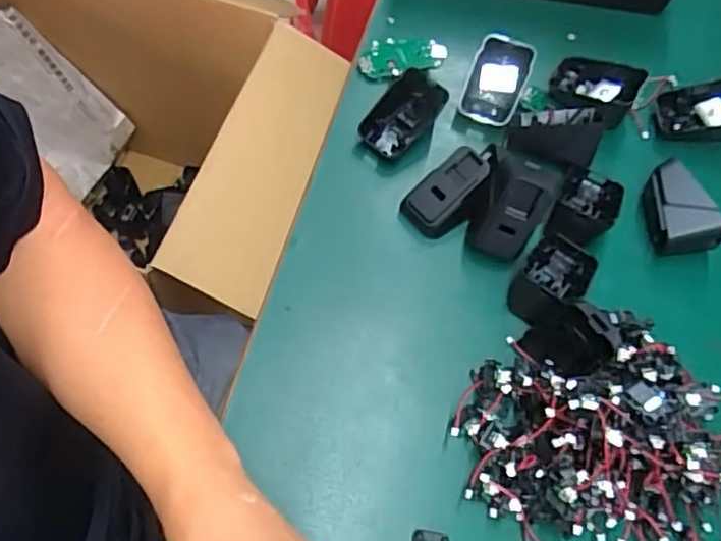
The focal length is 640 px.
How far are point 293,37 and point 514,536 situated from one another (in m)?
0.56

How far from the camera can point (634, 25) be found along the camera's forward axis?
62.6 cm

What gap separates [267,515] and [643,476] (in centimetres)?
23.3

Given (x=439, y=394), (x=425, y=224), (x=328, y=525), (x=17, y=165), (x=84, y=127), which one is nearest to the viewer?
(x=17, y=165)

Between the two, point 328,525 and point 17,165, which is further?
point 328,525

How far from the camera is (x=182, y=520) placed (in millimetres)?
344

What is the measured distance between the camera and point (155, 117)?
0.94 meters

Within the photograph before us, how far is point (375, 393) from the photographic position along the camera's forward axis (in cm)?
44.7

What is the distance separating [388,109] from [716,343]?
0.30 metres

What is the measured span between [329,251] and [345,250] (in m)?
0.01

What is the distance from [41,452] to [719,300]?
48.0cm

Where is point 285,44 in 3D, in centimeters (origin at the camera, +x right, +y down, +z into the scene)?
(-8.7, -25.8, 72.1)

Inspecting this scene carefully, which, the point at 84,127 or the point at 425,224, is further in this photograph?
the point at 84,127

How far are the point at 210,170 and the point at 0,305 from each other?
12.29 inches

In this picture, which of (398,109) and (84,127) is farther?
(84,127)

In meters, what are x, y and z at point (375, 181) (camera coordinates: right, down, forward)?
(0.010, -0.072, 0.523)

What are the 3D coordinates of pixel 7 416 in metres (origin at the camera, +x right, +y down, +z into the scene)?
(-0.189, 0.078, 0.326)

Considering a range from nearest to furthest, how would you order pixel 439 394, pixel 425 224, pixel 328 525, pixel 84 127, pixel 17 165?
pixel 17 165 < pixel 328 525 < pixel 439 394 < pixel 425 224 < pixel 84 127

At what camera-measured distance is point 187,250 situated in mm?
601

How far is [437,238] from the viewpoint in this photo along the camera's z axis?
0.50m

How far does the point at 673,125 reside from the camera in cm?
55.9

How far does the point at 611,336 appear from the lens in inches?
16.28

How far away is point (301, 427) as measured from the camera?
1.417 ft
